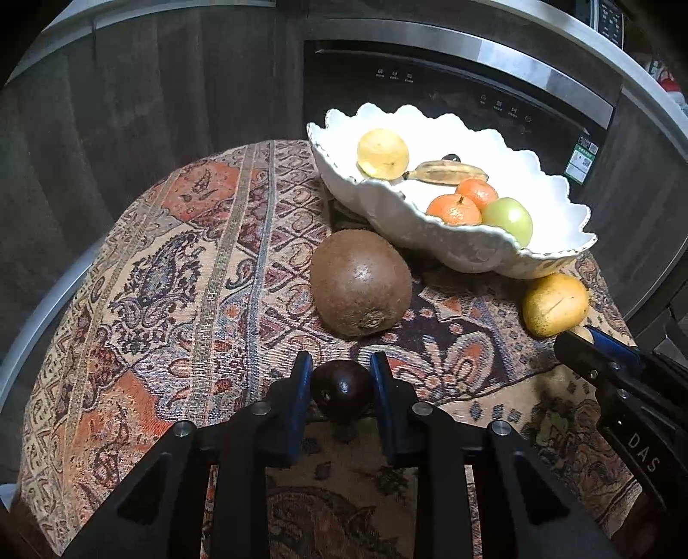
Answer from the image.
Edge to edge, how wide is the brown kiwi at pixel column 359, row 276 (inches)? Round it. Format: JSON
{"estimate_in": 2}
Which is nearer to us in this shot, the green apple or the brown kiwi at pixel column 359, row 276? Format: JSON
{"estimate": "brown kiwi"}
Depth reading at the dark purple fruit at pixel column 340, row 385 (inches)? Round it. Format: JSON
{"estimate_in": 4}
